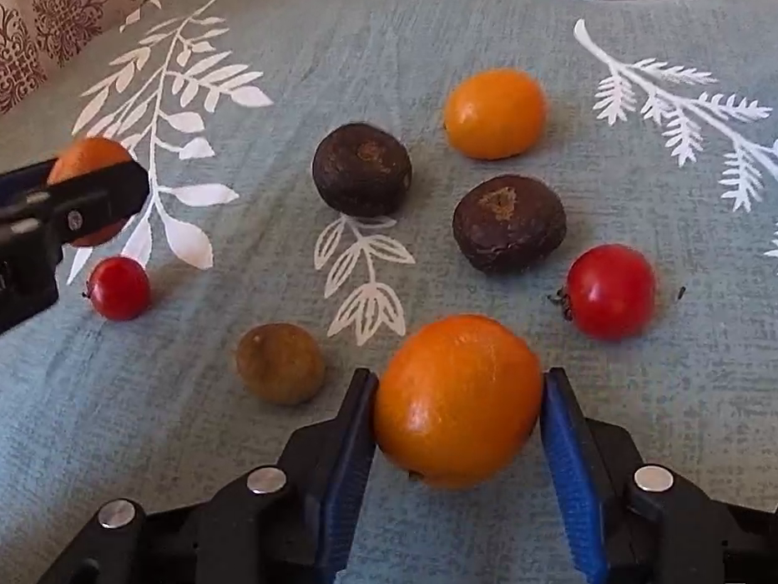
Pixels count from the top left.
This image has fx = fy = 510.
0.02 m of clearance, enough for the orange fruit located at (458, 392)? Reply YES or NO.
NO
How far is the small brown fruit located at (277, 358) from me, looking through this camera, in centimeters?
about 14.4 cm
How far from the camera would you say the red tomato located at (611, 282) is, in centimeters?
about 14.5 cm
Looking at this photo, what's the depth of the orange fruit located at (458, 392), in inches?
about 4.1 in
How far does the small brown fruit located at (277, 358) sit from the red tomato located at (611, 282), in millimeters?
about 101 mm
